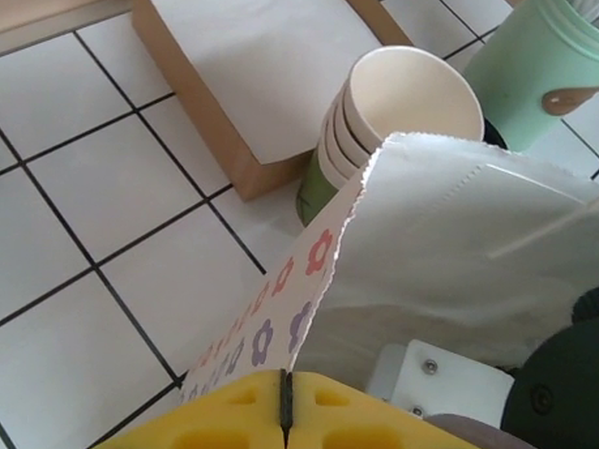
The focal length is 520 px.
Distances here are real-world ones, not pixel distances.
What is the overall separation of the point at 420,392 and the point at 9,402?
0.26 meters

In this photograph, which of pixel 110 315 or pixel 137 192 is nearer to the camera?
pixel 110 315

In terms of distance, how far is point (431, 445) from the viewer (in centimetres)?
6.8

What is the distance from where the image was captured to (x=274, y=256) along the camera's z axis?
16.09 inches

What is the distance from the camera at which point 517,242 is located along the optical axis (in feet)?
0.55

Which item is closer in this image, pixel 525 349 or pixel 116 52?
pixel 525 349

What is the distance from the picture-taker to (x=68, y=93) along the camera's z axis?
1.359 feet

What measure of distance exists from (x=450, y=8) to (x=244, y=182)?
0.38 m

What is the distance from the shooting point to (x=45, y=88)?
41.0 cm

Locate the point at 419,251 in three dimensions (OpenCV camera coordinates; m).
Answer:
(0.041, 0.009, 0.177)

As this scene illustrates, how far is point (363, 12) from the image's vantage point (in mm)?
510

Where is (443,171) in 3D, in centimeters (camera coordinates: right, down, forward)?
(3.8, -1.4, 14.0)

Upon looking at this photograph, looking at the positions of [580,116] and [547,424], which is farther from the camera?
[580,116]

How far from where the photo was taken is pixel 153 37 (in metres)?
0.44

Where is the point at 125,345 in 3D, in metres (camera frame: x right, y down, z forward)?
(-0.118, 0.082, 0.347)

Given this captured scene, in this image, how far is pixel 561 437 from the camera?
11.5cm

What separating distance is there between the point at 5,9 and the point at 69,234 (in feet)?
0.70

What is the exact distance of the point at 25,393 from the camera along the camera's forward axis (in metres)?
0.32

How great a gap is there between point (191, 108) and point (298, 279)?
33.6cm

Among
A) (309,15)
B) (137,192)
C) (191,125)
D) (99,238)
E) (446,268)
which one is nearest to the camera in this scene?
(446,268)

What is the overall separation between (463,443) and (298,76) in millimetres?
420

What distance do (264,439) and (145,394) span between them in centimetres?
29.8

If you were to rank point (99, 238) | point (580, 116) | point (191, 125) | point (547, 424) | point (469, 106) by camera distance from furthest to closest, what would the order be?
point (580, 116), point (191, 125), point (99, 238), point (469, 106), point (547, 424)
